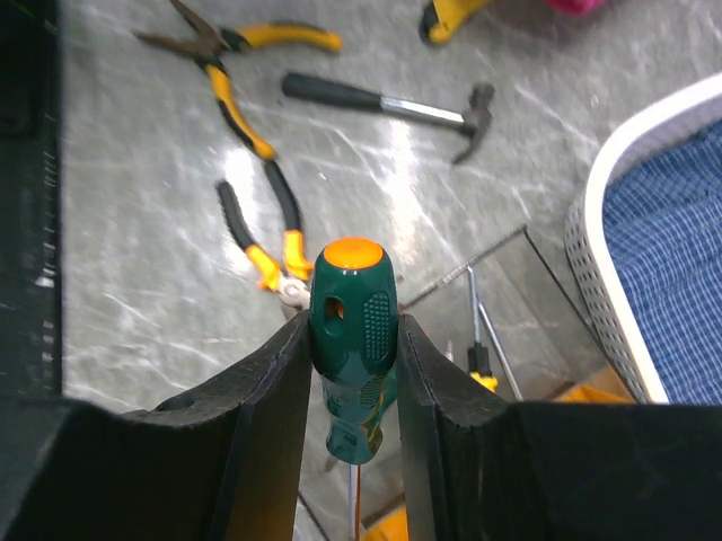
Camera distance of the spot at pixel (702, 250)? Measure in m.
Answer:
0.305
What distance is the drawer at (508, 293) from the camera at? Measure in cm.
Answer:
34.8
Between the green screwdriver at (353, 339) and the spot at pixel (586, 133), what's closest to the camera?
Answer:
green screwdriver at (353, 339)
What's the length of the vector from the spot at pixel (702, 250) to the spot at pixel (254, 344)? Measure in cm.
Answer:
33.0
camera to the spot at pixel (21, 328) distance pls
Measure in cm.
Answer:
33.7
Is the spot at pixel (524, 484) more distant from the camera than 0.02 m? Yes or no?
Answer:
Yes.
